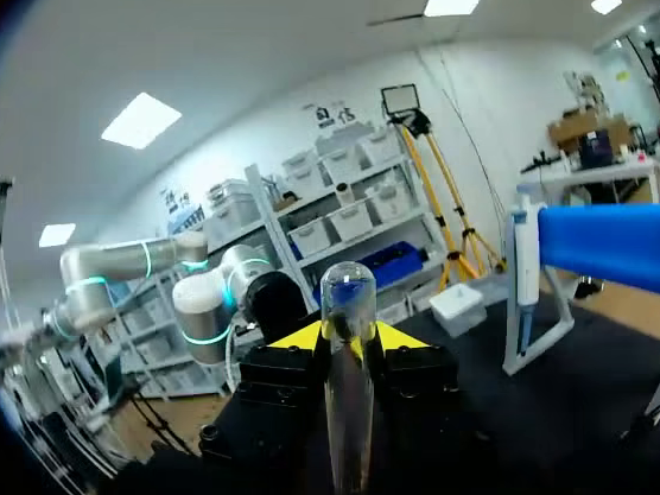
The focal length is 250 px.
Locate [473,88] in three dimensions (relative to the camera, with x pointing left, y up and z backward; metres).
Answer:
(-1.570, 1.771, -2.041)

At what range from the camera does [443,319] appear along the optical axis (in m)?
0.513

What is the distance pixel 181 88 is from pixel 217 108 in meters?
0.571

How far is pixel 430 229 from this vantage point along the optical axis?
2198mm

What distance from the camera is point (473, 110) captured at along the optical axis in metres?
2.080

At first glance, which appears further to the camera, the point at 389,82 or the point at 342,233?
the point at 389,82

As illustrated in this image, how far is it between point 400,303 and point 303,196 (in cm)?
114.0

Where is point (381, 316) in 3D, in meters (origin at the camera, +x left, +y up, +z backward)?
(-0.399, -0.545, -1.895)

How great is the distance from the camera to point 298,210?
2.255m

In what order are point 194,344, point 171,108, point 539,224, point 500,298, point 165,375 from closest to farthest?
point 539,224
point 194,344
point 500,298
point 171,108
point 165,375

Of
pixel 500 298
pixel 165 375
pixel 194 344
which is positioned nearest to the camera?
pixel 194 344

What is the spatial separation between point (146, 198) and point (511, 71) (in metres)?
4.942

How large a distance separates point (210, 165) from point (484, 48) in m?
3.647

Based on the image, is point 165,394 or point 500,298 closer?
point 500,298

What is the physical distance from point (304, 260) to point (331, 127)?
4.383 ft

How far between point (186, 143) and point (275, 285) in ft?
9.294

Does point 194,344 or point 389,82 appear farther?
point 389,82

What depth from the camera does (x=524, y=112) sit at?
6.499 feet

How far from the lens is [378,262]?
7.067 feet

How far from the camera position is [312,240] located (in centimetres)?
190.3

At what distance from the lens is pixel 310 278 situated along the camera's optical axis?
2240 millimetres

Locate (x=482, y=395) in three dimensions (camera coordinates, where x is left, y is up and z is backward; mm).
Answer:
(-239, -247, -297)

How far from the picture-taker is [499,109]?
79.97 inches
